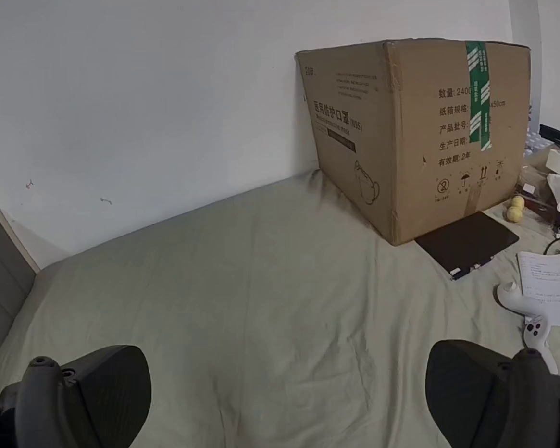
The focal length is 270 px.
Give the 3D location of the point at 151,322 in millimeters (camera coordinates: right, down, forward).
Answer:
(-333, 255, 633)

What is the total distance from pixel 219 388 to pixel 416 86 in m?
0.707

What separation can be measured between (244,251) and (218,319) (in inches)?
9.73

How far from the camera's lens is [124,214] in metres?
1.068

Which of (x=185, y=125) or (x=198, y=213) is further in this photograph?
(x=198, y=213)

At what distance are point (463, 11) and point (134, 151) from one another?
1.699m

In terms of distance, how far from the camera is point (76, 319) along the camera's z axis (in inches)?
27.11

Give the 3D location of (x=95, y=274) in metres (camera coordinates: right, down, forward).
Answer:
(-0.697, 0.192, 0.875)

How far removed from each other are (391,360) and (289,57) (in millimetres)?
1027

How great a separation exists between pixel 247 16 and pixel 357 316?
102.5 cm

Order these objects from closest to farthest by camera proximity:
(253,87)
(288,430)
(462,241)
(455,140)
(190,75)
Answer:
(288,430) < (455,140) < (462,241) < (190,75) < (253,87)

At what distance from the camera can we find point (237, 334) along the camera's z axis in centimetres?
55.9

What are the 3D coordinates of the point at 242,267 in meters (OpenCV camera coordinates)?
(-0.104, 0.121, 0.740)

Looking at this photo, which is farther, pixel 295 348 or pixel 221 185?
pixel 221 185

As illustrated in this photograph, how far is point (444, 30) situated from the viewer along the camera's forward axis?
94.7 centimetres

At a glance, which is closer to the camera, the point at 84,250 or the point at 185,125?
the point at 185,125

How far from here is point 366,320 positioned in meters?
0.518

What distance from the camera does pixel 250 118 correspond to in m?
1.014

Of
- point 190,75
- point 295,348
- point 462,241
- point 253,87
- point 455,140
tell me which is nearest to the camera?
point 295,348

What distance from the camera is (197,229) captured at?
972mm

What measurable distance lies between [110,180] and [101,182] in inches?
1.73

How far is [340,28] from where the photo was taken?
0.892 metres

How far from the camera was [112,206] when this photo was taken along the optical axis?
3.396ft
